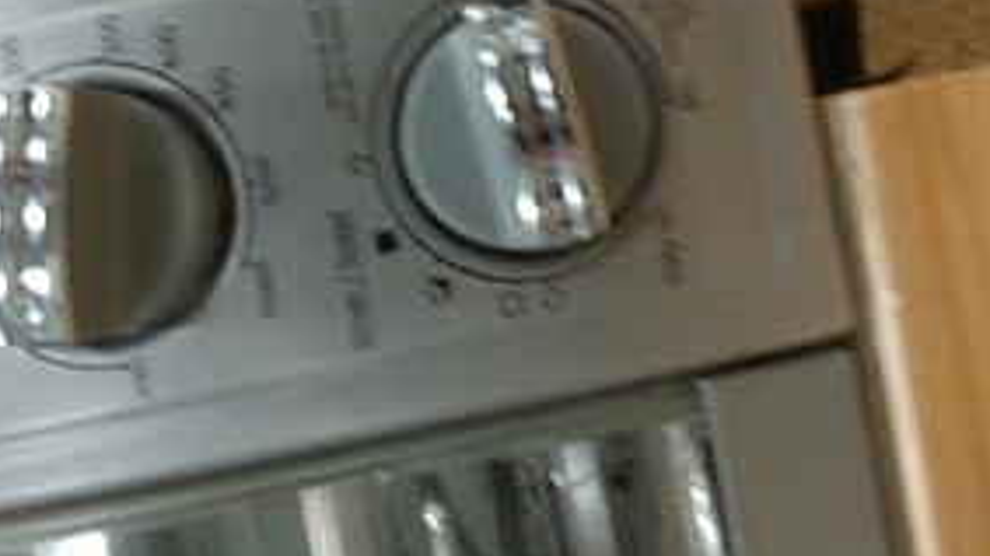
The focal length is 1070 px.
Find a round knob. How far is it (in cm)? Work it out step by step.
Position in the image: (96, 204)
Endpoints: (96, 89), (96, 344)
Size in pixels = 344 - 89 = 255 px
Actual size: about 3.3 cm
Distance from the camera = focal length * actual size / size in pixels = 1070 * 3.3 / 255 = 13.8 cm
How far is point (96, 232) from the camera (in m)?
0.14
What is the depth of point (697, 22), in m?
0.16
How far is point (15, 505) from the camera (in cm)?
15.6
